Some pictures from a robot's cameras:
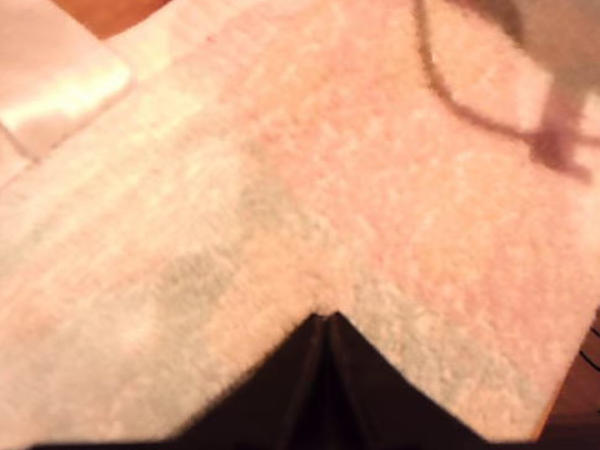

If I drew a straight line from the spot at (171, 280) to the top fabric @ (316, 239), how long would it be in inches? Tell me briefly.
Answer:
About 1.4 inches, straight-line.
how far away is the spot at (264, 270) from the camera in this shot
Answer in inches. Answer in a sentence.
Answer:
The camera is 5.3 inches from the spot at (264, 270).
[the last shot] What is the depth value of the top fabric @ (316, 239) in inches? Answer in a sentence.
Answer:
The depth is 5.5 inches.
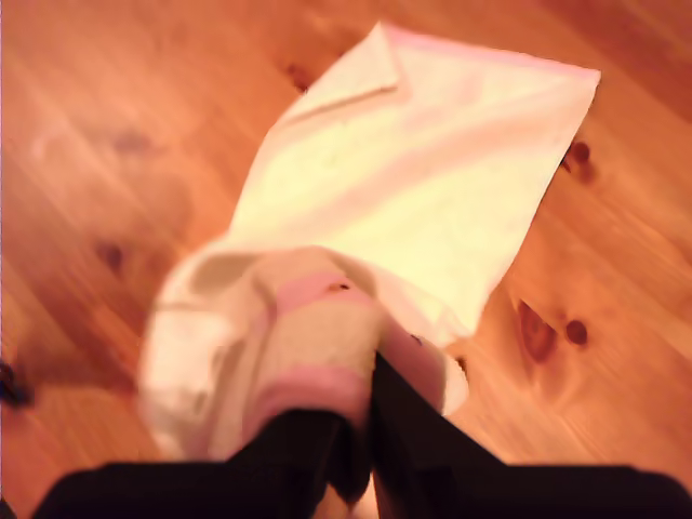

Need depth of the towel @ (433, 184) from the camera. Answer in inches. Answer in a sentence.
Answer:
The depth is 13.8 inches.
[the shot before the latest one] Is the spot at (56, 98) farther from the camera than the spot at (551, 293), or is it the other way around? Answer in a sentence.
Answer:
I'd go with the spot at (551, 293).
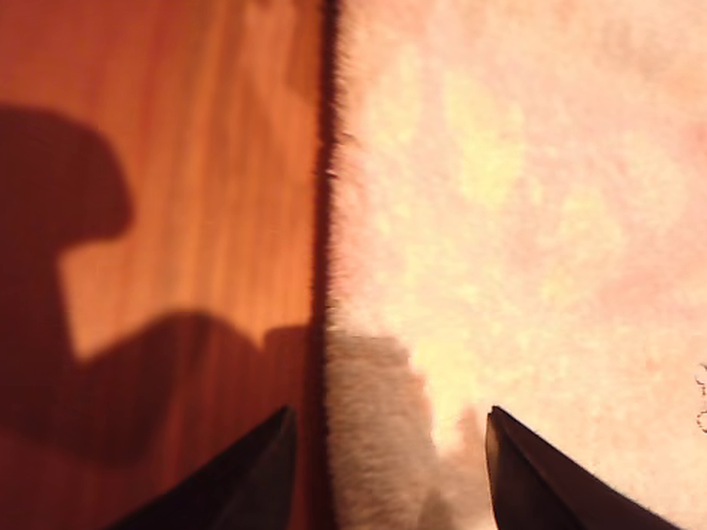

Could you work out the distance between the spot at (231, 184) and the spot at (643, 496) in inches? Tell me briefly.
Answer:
Estimated: 6.6 inches.
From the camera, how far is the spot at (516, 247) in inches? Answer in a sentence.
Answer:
It's about 7.6 inches away.
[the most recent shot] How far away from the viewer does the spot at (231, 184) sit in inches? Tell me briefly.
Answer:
Roughly 6.3 inches.
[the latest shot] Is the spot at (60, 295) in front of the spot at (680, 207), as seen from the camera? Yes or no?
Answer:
yes
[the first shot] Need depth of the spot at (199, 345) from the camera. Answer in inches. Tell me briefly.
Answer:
5.0 inches, roughly.
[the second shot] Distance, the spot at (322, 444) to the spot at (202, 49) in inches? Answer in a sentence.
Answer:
It comes to 14.6 inches.
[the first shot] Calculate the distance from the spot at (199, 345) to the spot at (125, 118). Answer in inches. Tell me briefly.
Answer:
Just about 2.2 inches.
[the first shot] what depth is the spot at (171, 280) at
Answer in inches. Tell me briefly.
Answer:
Somewhere near 5.0 inches.
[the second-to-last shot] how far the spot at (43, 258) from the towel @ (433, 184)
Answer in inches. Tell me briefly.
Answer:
Around 10.8 inches.
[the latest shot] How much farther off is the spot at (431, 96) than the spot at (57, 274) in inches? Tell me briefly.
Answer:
1.9 inches farther.
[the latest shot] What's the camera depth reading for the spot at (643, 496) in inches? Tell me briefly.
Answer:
About 8.3 inches.
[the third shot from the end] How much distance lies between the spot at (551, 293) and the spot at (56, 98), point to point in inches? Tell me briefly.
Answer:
Around 5.5 inches.
